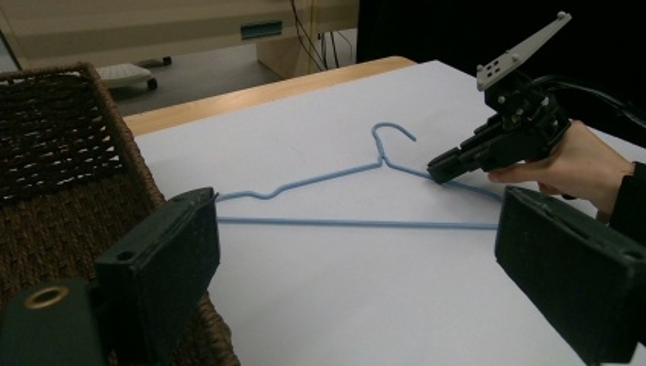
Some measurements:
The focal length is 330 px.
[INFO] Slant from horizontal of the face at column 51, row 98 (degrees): 88
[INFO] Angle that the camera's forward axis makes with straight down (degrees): 49
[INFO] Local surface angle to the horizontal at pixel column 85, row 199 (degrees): 1
